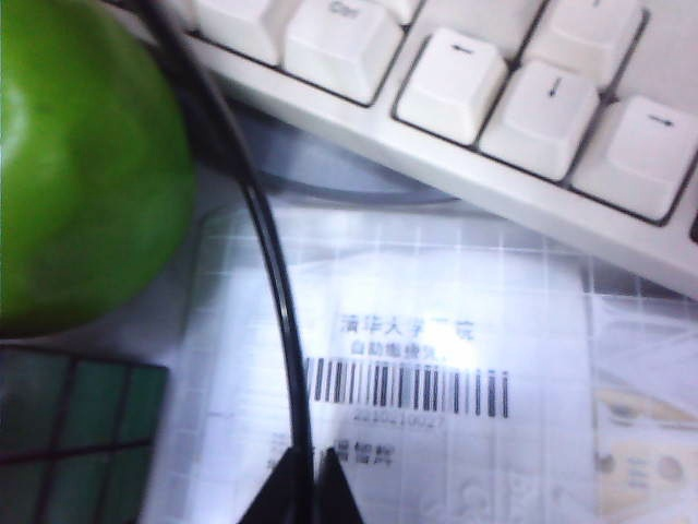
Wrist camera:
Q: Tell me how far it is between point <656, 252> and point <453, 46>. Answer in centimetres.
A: 5.7 cm
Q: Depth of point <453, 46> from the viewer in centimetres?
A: 10.2 cm
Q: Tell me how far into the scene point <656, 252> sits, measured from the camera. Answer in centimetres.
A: 9.5 cm
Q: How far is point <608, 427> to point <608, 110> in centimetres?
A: 6.7 cm
